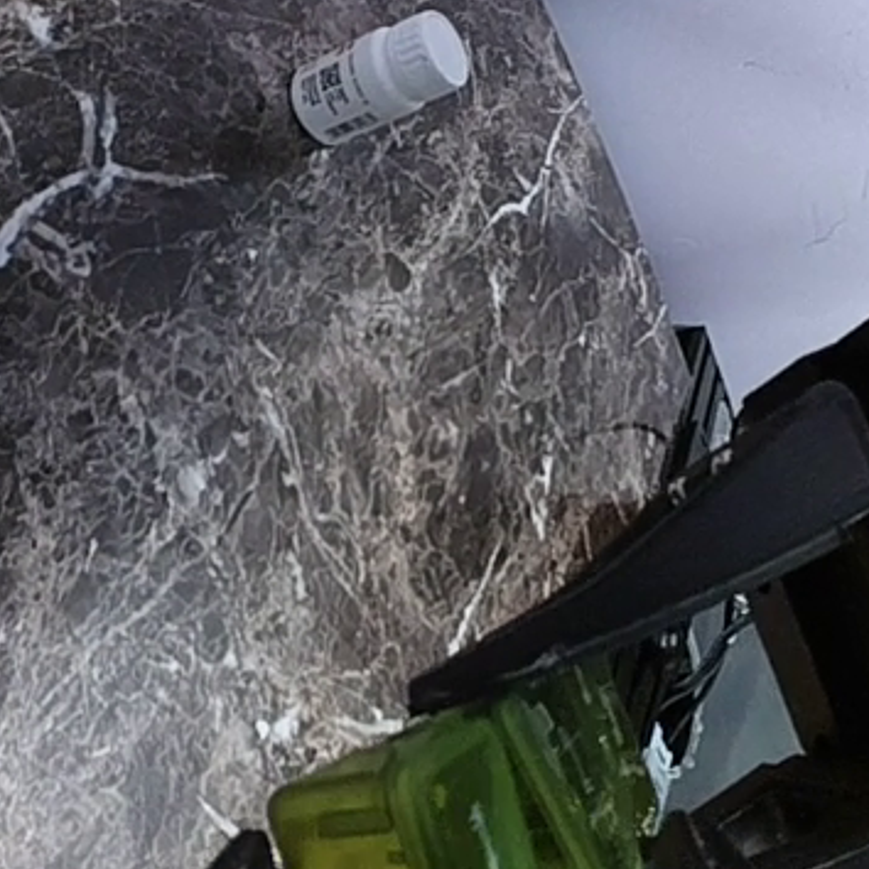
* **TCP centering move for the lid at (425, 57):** 1 cm to the left, then 9 cm up.
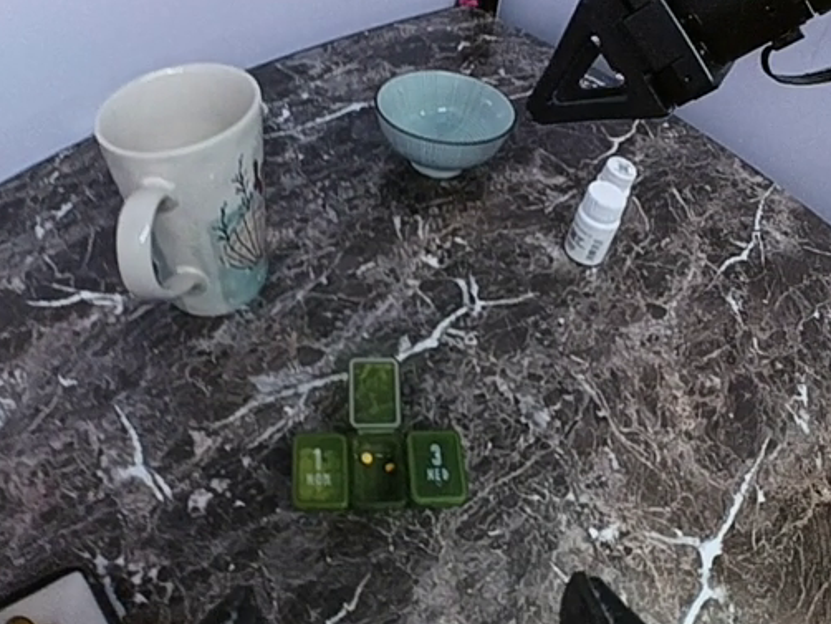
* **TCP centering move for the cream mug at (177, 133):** 14 cm to the left, then 6 cm up.
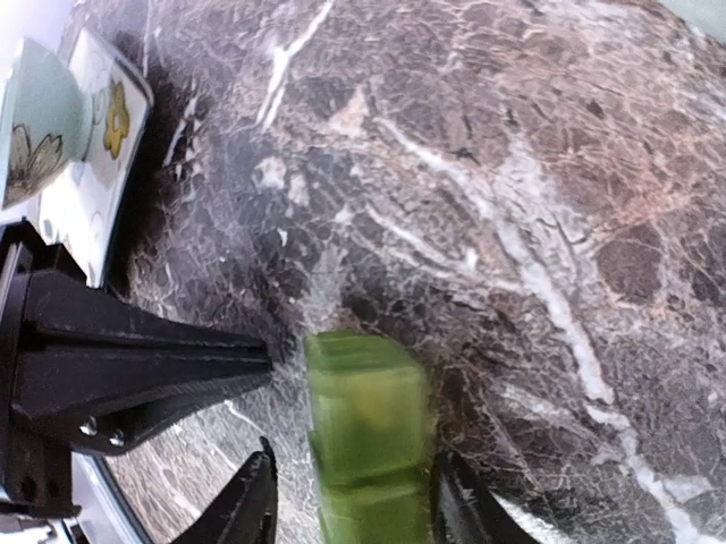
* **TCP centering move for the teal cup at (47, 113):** 18 cm to the left, then 10 cm up.
